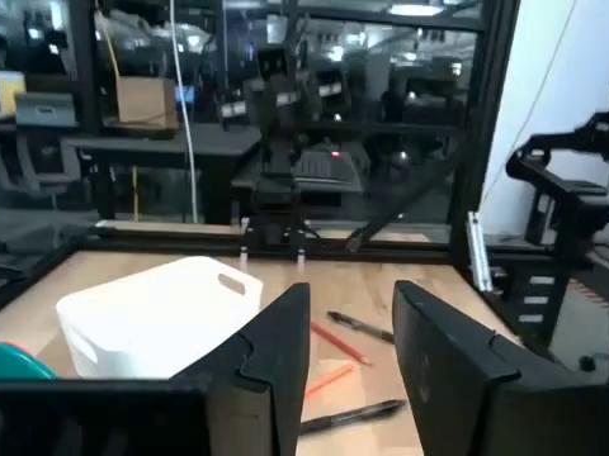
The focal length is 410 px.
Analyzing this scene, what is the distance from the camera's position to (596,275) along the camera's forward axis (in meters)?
0.811

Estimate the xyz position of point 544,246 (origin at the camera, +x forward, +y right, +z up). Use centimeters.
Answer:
(86.2, 51.5, -3.9)

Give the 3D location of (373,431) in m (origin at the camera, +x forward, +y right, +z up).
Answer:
(0.394, 0.067, -0.198)

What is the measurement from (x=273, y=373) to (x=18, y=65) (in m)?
2.588

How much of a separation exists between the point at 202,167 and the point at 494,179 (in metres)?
1.711

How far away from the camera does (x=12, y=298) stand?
577 millimetres

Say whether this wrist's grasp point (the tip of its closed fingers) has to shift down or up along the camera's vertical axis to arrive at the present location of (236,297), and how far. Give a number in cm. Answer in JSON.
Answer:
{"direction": "down", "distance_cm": 7.0}

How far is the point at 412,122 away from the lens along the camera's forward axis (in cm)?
245.0

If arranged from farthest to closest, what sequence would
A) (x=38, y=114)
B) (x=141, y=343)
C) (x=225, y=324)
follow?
(x=38, y=114)
(x=225, y=324)
(x=141, y=343)

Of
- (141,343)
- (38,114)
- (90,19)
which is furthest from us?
(38,114)

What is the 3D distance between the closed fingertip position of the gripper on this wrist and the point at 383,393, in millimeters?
380

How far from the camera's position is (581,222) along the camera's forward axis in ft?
2.641

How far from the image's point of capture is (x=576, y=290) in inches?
32.32

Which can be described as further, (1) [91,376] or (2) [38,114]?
(2) [38,114]

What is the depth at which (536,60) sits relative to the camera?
2273mm

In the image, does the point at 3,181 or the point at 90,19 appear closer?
the point at 90,19

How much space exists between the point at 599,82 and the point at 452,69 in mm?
846

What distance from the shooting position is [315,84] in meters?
0.570

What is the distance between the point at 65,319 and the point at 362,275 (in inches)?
18.27

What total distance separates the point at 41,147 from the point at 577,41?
9.622ft

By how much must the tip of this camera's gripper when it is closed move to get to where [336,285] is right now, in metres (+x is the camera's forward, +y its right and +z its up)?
(0.571, 0.041, -0.075)

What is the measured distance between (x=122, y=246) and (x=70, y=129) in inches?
41.99

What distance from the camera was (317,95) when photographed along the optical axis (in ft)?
1.885

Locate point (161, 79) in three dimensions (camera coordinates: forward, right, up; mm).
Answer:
(1190, -410, 428)

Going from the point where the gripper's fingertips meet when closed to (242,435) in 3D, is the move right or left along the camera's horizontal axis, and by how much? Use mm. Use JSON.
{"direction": "left", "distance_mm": 19}

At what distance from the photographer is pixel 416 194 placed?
0.790m
